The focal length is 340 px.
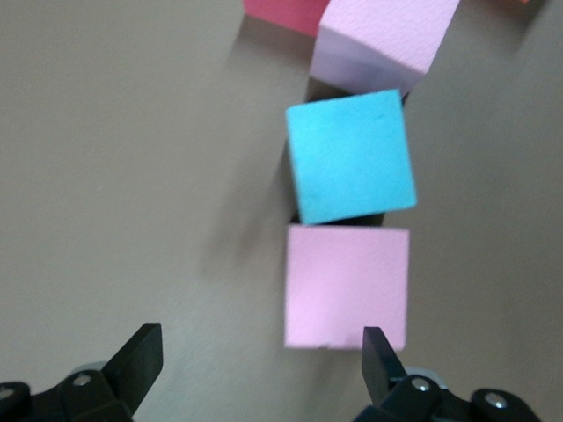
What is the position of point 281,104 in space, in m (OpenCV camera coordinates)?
(-0.002, -0.076, 0.234)

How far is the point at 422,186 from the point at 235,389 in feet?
0.621

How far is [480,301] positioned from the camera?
0.232 m

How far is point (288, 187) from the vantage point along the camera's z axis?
234mm

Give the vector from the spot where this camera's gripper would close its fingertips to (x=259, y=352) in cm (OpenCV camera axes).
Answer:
(-0.7, 3.2, 6.9)

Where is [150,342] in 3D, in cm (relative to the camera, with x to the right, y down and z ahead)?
(-5.4, 5.2, 13.8)

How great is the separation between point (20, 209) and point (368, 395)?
0.273 m

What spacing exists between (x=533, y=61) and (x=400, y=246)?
176 millimetres

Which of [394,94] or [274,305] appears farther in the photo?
[274,305]

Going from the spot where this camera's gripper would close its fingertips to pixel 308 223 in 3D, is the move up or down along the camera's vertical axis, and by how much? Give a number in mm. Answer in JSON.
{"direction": "up", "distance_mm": 58}

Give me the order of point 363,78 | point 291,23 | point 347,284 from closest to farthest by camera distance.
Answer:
point 347,284
point 363,78
point 291,23

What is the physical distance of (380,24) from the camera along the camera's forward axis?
17.2 cm

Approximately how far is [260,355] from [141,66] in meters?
0.217

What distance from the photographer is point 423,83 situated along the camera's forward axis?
0.233 meters

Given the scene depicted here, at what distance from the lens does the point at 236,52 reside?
0.235 m

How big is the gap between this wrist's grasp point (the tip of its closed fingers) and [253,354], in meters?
0.077

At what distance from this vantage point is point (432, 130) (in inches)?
9.17

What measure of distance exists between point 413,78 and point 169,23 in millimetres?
170

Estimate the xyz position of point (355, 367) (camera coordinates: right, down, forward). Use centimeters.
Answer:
(4.9, 10.4, 23.1)

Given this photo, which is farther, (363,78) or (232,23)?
(232,23)

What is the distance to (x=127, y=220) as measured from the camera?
0.235 m

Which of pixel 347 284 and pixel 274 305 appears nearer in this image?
pixel 347 284

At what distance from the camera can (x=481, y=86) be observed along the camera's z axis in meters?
0.233

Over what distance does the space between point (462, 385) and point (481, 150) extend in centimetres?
16.1

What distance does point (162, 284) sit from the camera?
0.235 m

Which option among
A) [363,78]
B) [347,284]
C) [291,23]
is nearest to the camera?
[347,284]

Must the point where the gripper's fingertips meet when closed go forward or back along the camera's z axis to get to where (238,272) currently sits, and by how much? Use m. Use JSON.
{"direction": "forward", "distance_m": 0.070}
